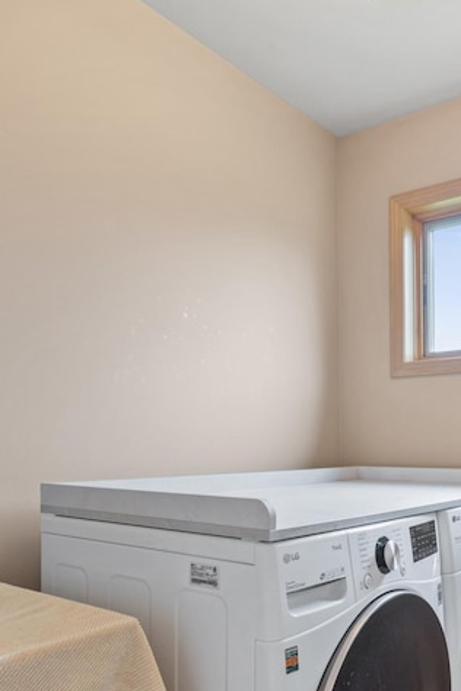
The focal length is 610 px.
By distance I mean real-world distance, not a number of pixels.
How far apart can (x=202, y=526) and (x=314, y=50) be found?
1811mm

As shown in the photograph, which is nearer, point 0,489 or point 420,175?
point 0,489

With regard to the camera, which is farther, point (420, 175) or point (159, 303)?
point (420, 175)

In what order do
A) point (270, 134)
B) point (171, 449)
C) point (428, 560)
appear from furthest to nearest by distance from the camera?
point (270, 134)
point (171, 449)
point (428, 560)

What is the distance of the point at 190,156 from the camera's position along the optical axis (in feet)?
7.08

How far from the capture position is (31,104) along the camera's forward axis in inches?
69.1

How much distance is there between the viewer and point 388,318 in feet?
8.34

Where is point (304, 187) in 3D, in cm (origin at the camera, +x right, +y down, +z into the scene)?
(32, -64, 264)

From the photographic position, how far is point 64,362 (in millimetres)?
1707

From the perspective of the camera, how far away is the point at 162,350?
6.43ft

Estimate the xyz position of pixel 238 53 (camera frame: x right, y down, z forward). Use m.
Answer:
(0.05, -0.99, 2.29)

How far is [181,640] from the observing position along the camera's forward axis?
3.46ft

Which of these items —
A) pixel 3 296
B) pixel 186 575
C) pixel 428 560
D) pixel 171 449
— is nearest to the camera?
pixel 186 575

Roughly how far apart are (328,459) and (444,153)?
4.35ft

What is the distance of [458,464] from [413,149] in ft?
4.26

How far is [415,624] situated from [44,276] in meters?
1.27

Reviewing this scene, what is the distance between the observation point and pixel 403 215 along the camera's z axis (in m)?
2.57

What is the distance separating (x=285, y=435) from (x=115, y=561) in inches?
48.5

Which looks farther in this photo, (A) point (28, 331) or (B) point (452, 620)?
(A) point (28, 331)

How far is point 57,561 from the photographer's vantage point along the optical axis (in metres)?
1.35

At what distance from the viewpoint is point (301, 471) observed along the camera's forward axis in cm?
215

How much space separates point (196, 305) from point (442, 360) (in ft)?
3.25

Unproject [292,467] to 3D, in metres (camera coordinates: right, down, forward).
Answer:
(0.25, 0.49, 2.36)
